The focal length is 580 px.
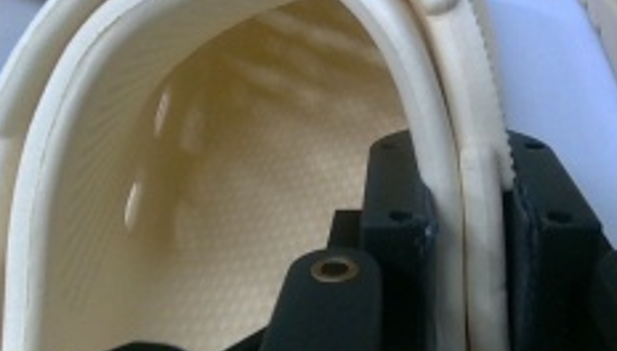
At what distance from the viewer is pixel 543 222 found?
0.071 meters

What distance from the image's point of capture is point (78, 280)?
4.54 inches

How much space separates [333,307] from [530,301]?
0.028m

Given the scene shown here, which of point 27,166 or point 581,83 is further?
point 581,83

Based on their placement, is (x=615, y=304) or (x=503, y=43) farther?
(x=503, y=43)

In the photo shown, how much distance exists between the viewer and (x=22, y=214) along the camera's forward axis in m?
0.100

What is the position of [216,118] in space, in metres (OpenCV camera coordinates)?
(-0.026, -0.017, 0.173)

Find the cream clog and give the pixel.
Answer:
(235, 166)

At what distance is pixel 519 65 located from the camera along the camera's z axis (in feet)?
0.690

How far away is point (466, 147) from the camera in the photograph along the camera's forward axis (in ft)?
0.274

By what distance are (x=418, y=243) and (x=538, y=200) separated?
0.059ft

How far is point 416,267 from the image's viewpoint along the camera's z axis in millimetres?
75

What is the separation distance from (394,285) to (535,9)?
18.9 cm

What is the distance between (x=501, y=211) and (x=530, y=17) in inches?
6.64

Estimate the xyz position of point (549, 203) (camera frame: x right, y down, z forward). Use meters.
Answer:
(0.033, 0.004, 0.076)

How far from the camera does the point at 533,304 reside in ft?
0.244

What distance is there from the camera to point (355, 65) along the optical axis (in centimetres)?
16.9

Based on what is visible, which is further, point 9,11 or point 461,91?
point 9,11
